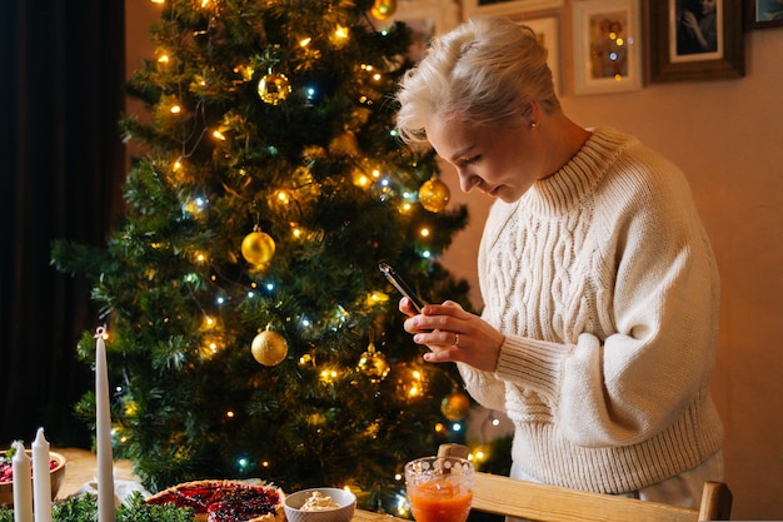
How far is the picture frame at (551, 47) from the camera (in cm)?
277.3
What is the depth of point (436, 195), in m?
2.182
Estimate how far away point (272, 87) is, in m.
1.991
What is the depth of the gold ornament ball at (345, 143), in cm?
214.8
